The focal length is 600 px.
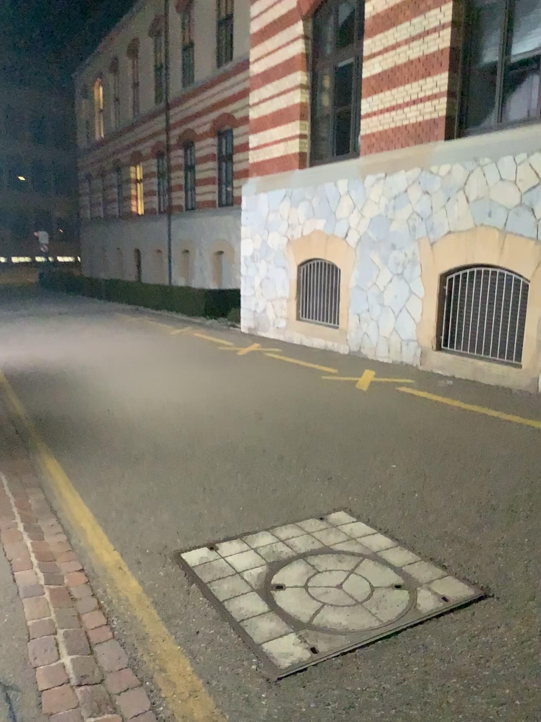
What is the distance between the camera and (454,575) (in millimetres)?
2820

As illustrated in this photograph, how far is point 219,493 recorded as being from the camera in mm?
3873

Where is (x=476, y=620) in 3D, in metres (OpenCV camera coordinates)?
(0.86, 1.11, 2.49)

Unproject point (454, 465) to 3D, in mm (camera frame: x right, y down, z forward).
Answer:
(1318, 803, 4277)

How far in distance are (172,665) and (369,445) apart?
9.23 ft

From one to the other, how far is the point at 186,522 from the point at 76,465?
1.33 meters

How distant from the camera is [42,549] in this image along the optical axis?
309 cm

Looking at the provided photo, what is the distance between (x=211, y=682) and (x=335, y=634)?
20.9 inches

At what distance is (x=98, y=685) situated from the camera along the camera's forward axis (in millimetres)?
2109

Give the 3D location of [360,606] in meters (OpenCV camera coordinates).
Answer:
(0.39, 1.09, 2.56)

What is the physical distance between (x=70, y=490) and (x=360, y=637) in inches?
90.8

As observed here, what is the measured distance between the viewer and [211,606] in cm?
259

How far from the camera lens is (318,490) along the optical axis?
3.89 metres

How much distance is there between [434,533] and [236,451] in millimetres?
1841

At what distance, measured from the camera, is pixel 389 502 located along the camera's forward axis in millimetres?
3689

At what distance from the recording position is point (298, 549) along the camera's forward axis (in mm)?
3062

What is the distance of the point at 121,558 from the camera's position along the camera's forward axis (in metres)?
3.04
